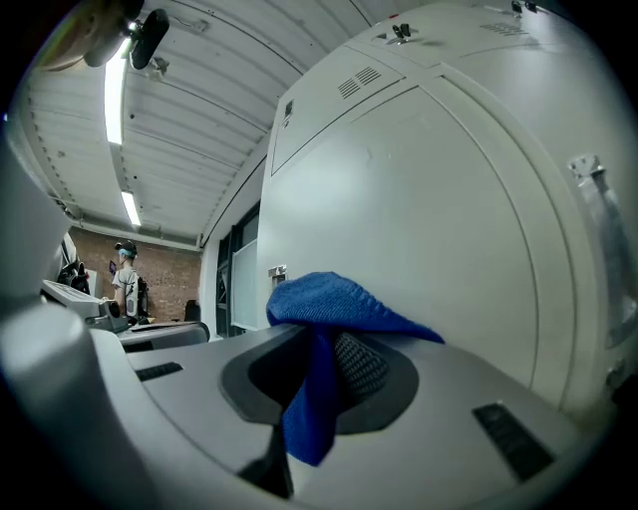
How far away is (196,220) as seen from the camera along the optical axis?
2888 mm

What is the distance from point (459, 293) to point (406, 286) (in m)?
0.033

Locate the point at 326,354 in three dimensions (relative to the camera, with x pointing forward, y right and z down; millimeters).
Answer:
(84, 4, 66)

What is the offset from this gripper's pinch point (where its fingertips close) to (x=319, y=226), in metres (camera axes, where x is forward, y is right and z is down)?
(0.047, 0.006, -0.077)

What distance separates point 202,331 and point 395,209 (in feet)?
0.661

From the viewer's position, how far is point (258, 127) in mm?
1321

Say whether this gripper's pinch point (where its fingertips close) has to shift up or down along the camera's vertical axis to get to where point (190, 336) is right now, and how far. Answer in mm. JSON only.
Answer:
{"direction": "down", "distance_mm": 26}

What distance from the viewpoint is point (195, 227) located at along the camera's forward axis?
3.182 meters

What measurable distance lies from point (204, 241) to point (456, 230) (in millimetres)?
4645

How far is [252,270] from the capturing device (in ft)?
6.620

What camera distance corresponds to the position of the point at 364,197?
123mm

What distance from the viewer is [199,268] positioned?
11.906 feet

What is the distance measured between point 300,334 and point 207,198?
318.8 centimetres

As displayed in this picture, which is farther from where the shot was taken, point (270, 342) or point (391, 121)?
point (391, 121)

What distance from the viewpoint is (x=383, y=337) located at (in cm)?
7.2

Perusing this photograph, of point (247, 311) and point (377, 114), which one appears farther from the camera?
point (247, 311)

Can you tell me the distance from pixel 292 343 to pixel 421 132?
7.11 inches

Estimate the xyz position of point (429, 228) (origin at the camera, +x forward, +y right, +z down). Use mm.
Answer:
(86, 71, -14)

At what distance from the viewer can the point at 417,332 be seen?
72 millimetres

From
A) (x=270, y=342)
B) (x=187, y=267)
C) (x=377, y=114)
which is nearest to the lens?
(x=270, y=342)

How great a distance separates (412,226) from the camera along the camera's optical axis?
0.307 ft

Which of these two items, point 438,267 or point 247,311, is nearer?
point 438,267

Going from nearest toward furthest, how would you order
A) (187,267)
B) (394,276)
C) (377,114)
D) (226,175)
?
(394,276)
(377,114)
(226,175)
(187,267)

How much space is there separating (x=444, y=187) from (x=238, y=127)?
6.703ft

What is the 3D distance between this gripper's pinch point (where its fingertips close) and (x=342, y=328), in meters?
0.033

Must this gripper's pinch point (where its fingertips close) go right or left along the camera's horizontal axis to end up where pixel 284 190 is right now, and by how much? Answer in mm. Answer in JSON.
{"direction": "left", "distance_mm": 48}

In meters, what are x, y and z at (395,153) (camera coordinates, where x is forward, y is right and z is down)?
(0.108, 0.063, -0.082)
